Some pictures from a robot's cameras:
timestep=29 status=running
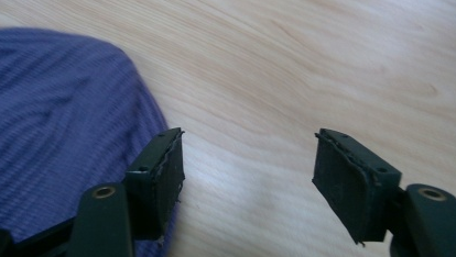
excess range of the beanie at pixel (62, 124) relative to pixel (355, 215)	7.1 cm
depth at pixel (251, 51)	18.3 cm
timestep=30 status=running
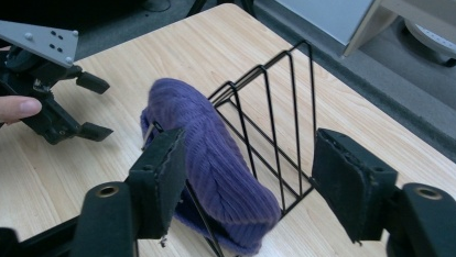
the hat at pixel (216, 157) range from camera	15.6 cm
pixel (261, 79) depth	43.0 cm
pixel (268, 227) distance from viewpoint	20.7 cm
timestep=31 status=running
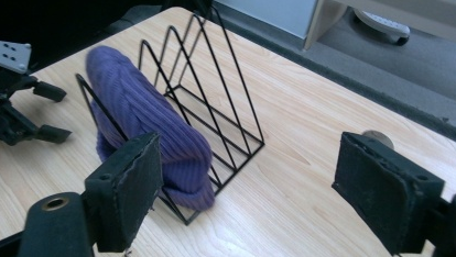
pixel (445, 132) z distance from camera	111.6 cm
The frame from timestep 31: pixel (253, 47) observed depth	50.6 cm
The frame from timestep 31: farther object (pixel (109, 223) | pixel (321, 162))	pixel (321, 162)
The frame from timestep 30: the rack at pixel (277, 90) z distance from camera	41.9 cm
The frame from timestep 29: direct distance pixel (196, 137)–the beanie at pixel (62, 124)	8.1 cm
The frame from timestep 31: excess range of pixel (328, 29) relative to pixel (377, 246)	133.6 cm
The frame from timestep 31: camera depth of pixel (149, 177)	8.4 cm
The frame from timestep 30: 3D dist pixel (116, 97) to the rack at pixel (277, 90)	26.9 cm
